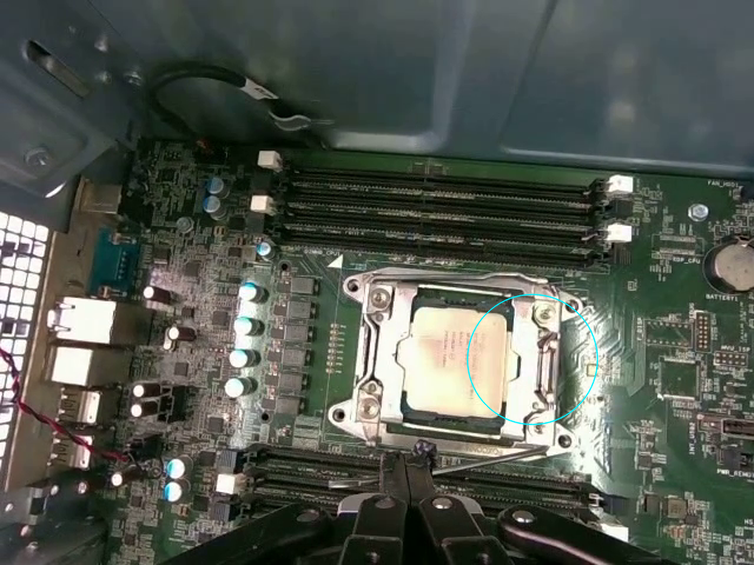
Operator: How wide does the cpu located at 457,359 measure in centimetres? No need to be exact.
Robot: Something like 5 cm.
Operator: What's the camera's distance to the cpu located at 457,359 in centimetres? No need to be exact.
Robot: Close to 19 cm.
